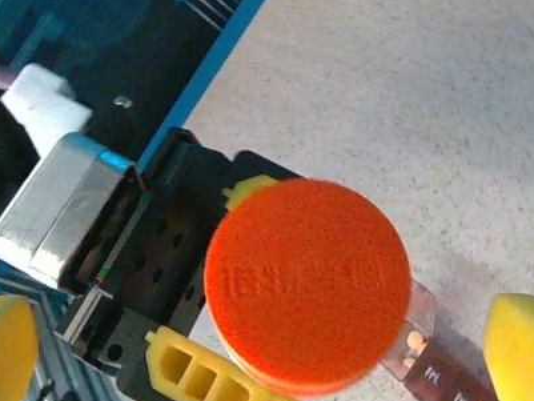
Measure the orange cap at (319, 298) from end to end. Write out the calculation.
Real size ≈ 4.8 cm
Endpoints: (238, 204), (375, 363)
Size in pixels = √((375 - 238)² + (363 - 204)²) = 210 px
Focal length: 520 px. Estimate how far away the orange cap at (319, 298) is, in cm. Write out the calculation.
Distance from the camera = focal length × real size / size in pixels = 520 × 4.8 / 210 = 11.9 cm
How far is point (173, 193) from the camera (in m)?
0.214
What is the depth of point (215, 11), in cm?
86.3
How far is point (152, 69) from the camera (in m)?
0.833
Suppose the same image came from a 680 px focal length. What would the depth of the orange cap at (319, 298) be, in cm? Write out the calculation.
Distance from the camera = focal length × real size / size in pixels = 680 × 4.8 / 210 = 15.5 cm
